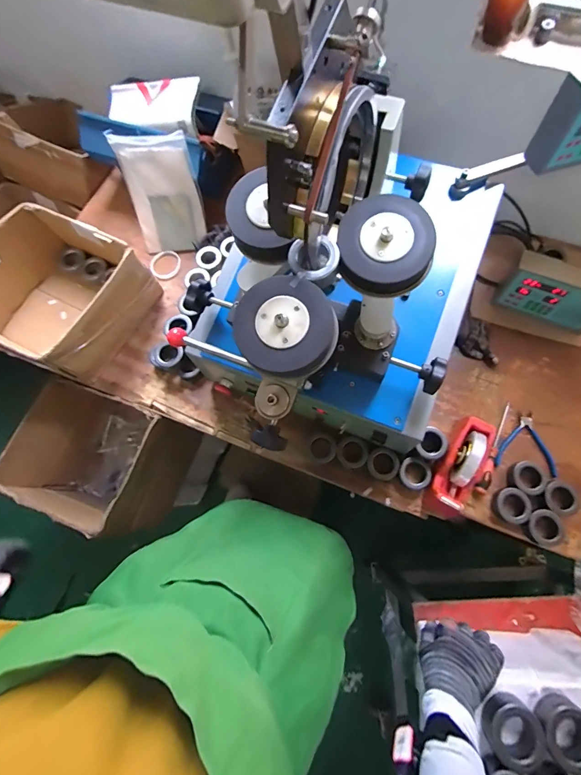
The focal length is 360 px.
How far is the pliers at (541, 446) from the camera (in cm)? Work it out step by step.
Edges: (493, 462), (555, 462)
Real size parallel to the image plane: about 14.0 cm
Apparent size = 555 - 493 = 62 px
Depth = focal length * real size / apparent size = 360 * 14.0 / 62 = 81.3 cm
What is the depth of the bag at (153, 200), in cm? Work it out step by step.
Edges: (146, 135), (175, 252)
Real size parallel to the image plane: about 31.9 cm
Apparent size = sqrt((175 - 146)^2 + (252 - 135)^2) = 121 px
Depth = focal length * real size / apparent size = 360 * 31.9 / 121 = 94.9 cm
